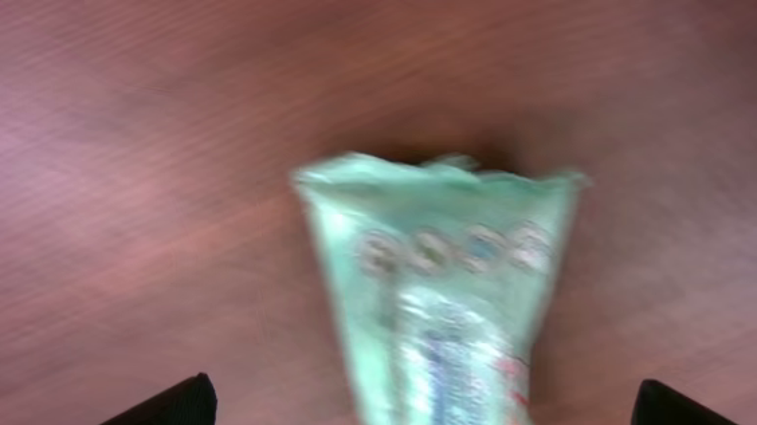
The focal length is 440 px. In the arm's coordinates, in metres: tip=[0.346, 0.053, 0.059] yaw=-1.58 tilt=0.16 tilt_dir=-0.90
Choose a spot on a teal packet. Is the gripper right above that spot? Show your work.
Teal packet: at (442, 235)
Spot straight below the gripper: (409, 320)
Gap right in the image ≈ 0.011 m
Gap up in the image ≈ 0.024 m
Image right, in the arm's axes = (cos(yaw), sin(yaw)) = (cos(-1.58), sin(-1.58)) = (-0.009, -1.000)
Image up, in the arm's axes = (-sin(yaw), cos(yaw)) = (1.000, -0.009)
Move = gap right * image right + gap up * image up = 0.011 * (-0.009, -1.000) + 0.024 * (1.000, -0.009) = (0.024, -0.011) m
Target = tip + move = (0.346, 0.053) + (0.024, -0.011) = (0.370, 0.042) m
Length of the move = sqrt(0.024^2 + (-0.011)^2) = 0.026 m
Lined up (within 0.02 m)? 0.026 >= 0.02, so no
